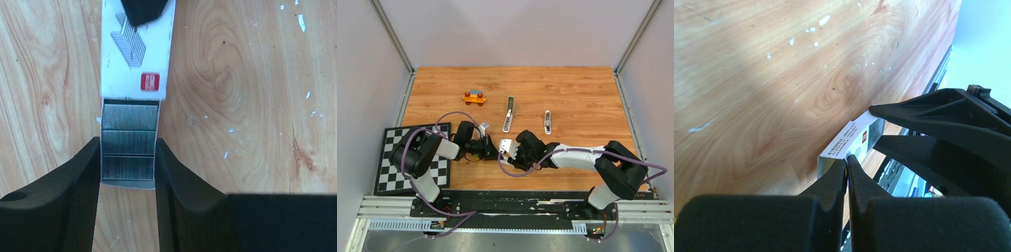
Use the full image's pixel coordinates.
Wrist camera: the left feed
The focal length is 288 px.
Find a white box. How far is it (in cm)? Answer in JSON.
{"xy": [136, 62], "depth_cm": 12.8}
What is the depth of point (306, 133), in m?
0.16
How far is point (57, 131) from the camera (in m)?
0.15
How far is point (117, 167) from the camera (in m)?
0.14
